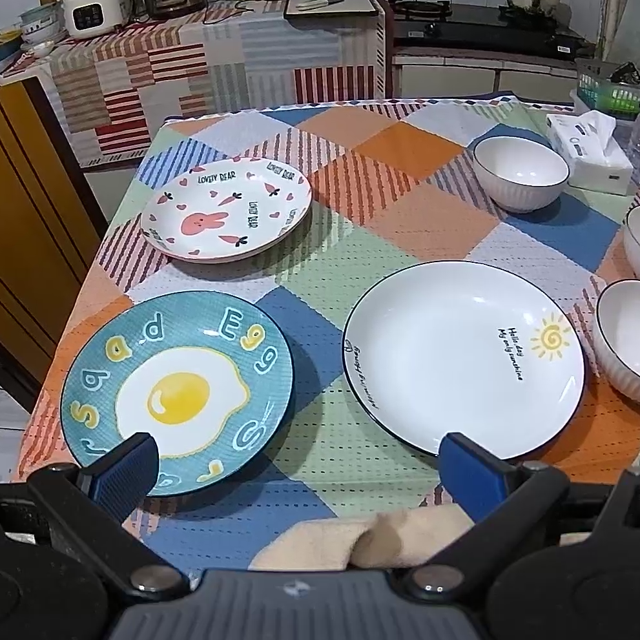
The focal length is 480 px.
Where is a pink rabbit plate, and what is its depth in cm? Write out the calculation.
Location: (227, 208)
Endpoints: (145, 237), (309, 183)
Apparent size = √((309 - 145)² + (237 - 183)²) = 173 px
Actual size ≈ 19.6 cm
Distance = focal length × actual size / apparent size = 480 × 19.6 / 173 = 54.4 cm
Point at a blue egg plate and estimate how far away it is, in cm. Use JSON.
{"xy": [177, 392], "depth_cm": 39.4}
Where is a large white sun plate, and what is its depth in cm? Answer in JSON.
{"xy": [464, 358], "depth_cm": 38.7}
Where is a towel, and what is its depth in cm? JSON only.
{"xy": [351, 541], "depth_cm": 24.4}
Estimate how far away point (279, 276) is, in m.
0.49
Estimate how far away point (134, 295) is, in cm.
49.1
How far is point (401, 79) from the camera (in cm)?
135.5
